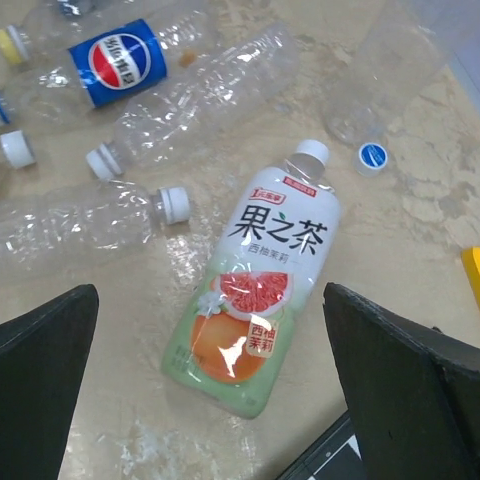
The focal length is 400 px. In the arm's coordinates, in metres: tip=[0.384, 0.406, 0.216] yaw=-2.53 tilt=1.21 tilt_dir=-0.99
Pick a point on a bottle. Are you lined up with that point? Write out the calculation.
Bottle: at (226, 350)
Spot straight below the gripper: (195, 331)
Error right in the picture ≈ 0.020 m
Error up in the picture ≈ -0.013 m
Picture right, in the arm's axes = (cos(yaw), sin(yaw)) = (cos(-2.53), sin(-2.53)) = (-0.819, -0.574)
Picture up, in the arm's axes = (-sin(yaw), cos(yaw)) = (0.574, -0.819)
Move = error right × picture right + error up × picture up = 0.020 × (-0.819, -0.574) + (-0.013) × (0.574, -0.819) = (-0.024, -0.001) m
Goal = tip + move = (0.384, 0.406) + (-0.024, -0.001) = (0.360, 0.405) m
Distance to move = √((-0.024)² + (-0.001)²) = 0.024 m
Lined up (within 0.02 m)? 0.024 ≥ 0.02, so no
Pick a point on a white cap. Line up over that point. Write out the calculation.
White cap: at (370, 160)
Spot straight below the gripper: (195, 331)
Error right in the picture ≈ 0.169 m
Error up in the picture ≈ 0.170 m
Picture right, in the arm's axes = (cos(yaw), sin(yaw)) = (cos(-2.53), sin(-2.53)) = (-0.819, -0.574)
Picture up, in the arm's axes = (-sin(yaw), cos(yaw)) = (0.574, -0.819)
Move = error right × picture right + error up × picture up = 0.169 × (-0.819, -0.574) + 0.170 × (0.574, -0.819) = (-0.041, -0.236) m
Goal = tip + move = (0.384, 0.406) + (-0.041, -0.236) = (0.343, 0.170) m
Distance to move = √((-0.041)² + (-0.236)²) = 0.240 m
Lined up before moving (within 0.02 m)? 0.240 ≥ 0.02, so no
